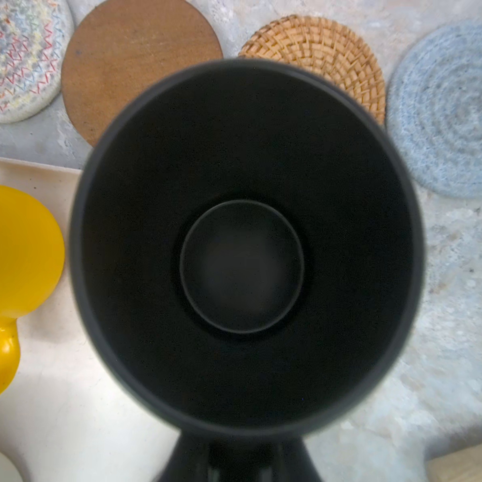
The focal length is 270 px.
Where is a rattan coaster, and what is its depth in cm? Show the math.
Position in the image: (313, 44)
Edge pixels: (263, 27), (385, 85)
Apparent size = sqrt((385 - 263)^2 + (85 - 27)^2) = 135 px
Physical size ≈ 8.9 cm
Distance = focal length * physical size / apparent size = 270 * 8.9 / 135 = 17.8 cm
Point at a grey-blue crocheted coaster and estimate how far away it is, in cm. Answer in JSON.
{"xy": [466, 104], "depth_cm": 17.8}
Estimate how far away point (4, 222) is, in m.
0.137
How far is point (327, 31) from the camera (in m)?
0.180
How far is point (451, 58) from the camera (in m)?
0.181
